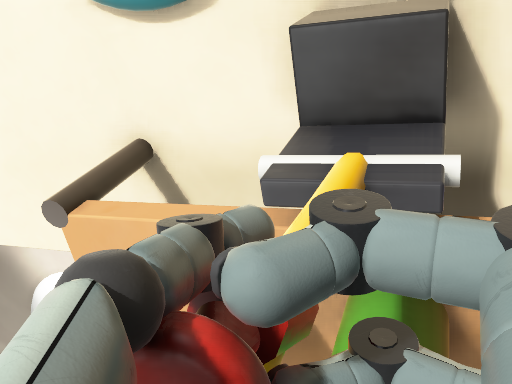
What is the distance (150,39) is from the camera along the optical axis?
0.383m

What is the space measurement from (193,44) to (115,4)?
6.8 cm

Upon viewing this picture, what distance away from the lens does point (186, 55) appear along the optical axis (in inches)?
14.91

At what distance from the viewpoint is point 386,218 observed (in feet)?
0.282

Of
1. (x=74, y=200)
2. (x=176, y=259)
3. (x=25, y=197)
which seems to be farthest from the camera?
(x=25, y=197)

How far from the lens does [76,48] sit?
0.412 meters

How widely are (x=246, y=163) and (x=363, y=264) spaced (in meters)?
0.323

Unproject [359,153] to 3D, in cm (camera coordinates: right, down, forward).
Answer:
(5.4, -2.0, 24.4)

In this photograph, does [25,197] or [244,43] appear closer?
[244,43]

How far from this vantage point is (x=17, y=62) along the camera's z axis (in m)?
0.443

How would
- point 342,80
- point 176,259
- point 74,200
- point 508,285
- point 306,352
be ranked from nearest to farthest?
point 508,285 → point 176,259 → point 342,80 → point 306,352 → point 74,200

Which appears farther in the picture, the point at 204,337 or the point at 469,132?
the point at 469,132

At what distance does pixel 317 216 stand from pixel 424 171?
0.492 feet

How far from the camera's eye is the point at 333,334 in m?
0.304

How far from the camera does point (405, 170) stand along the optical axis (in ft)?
0.741

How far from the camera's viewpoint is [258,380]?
3.26 inches

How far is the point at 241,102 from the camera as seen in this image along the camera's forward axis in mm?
382

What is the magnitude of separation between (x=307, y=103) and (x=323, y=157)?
62 mm

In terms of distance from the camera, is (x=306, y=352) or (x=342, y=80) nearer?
(x=342, y=80)

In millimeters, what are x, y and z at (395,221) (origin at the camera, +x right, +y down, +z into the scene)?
(25, 5, 85)

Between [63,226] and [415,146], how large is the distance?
0.829 ft

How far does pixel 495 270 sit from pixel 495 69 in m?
0.278

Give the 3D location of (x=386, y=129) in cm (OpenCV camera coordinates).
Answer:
(7.8, -3.7, 27.8)
